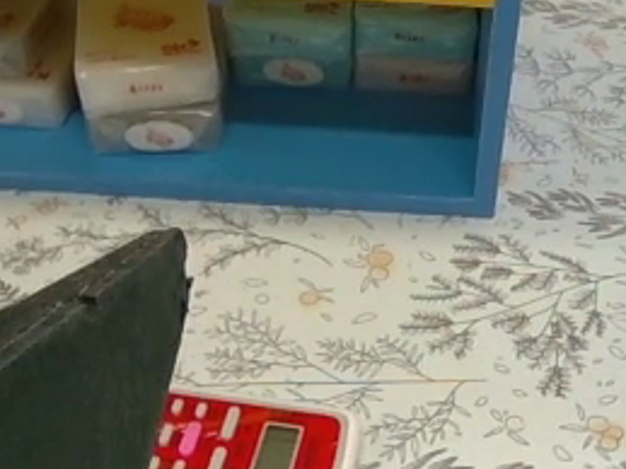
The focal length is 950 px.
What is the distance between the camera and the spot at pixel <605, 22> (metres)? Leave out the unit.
0.634
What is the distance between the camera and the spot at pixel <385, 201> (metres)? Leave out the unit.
0.502
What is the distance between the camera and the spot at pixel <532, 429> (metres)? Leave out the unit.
0.414
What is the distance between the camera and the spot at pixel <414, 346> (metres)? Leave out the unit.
0.448
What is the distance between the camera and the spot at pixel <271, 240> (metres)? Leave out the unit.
0.498
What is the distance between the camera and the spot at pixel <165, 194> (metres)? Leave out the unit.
0.519
